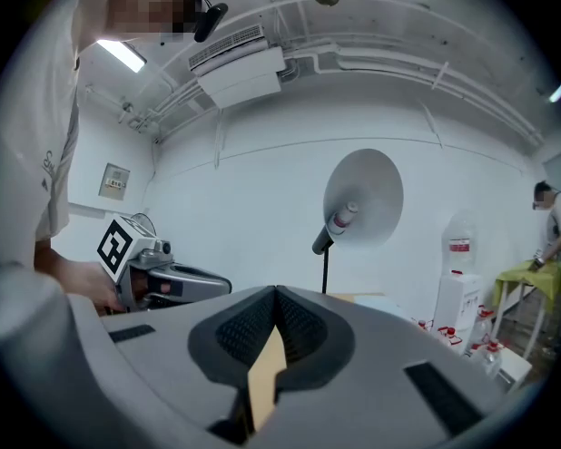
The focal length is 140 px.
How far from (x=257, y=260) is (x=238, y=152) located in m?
1.244

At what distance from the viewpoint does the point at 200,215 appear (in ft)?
4.971

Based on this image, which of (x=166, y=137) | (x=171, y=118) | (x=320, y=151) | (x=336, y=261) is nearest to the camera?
(x=336, y=261)

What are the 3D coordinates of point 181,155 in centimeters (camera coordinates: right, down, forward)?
(-164.6, -113.3, 181.4)

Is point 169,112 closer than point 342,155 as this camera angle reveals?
No

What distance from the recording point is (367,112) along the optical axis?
3.606 feet

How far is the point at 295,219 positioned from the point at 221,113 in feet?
6.119

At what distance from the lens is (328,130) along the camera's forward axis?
119.8 cm

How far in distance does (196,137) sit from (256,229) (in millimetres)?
1890

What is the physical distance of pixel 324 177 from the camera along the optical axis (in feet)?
3.808

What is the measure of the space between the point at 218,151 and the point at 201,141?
52.6cm

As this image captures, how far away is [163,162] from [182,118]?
0.895 meters

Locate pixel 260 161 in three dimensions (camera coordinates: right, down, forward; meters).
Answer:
(-0.217, -0.677, 1.364)

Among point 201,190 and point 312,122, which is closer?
point 312,122

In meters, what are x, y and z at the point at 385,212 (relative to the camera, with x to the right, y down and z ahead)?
(0.188, -0.020, 0.211)

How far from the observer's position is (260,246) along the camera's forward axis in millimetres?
1256

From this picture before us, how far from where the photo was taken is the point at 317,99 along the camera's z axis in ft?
4.223

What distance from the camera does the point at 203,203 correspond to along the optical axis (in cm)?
152.0

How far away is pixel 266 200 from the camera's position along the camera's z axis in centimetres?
129.0

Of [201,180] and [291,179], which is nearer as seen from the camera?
[291,179]

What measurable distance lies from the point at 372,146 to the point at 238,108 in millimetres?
1897

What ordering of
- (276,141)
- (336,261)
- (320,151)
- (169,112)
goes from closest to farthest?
(336,261) → (320,151) → (276,141) → (169,112)

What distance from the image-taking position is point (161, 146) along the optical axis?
2.090 metres
